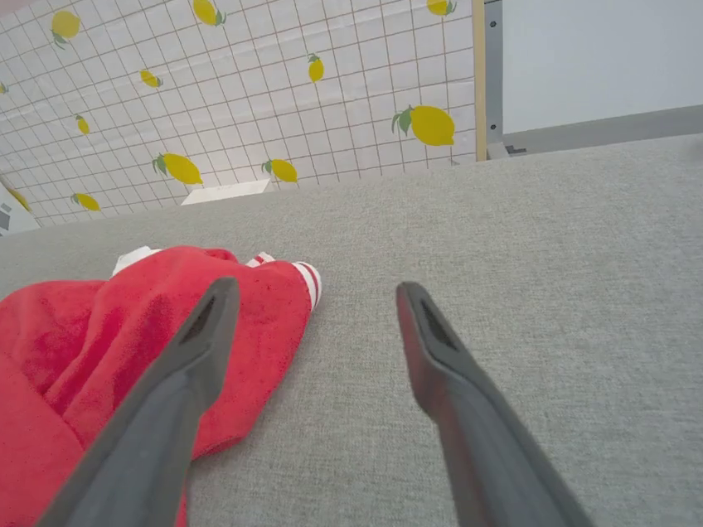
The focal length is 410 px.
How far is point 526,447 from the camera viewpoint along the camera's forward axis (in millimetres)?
68

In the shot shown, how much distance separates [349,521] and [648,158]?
1.064 feet

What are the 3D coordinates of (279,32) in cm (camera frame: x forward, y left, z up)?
(75.0, 13.4, 43.8)

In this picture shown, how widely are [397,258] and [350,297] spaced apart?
44 mm

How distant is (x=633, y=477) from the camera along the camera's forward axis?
0.152 meters

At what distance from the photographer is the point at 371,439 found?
0.178m

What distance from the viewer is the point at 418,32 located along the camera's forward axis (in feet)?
2.402

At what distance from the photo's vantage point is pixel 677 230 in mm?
245

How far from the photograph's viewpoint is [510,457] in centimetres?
6.6

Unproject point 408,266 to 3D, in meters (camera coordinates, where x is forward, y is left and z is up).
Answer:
(0.261, -0.035, -0.002)

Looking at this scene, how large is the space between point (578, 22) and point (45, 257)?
3.375 ft

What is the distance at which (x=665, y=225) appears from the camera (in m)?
0.250

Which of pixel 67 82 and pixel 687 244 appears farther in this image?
pixel 67 82

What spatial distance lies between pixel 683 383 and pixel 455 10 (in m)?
0.716

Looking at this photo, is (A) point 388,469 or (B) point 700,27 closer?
(A) point 388,469

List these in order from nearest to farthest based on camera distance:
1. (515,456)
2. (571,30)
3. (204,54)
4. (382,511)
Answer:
(515,456) < (382,511) < (204,54) < (571,30)

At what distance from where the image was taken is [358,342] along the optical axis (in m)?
0.219
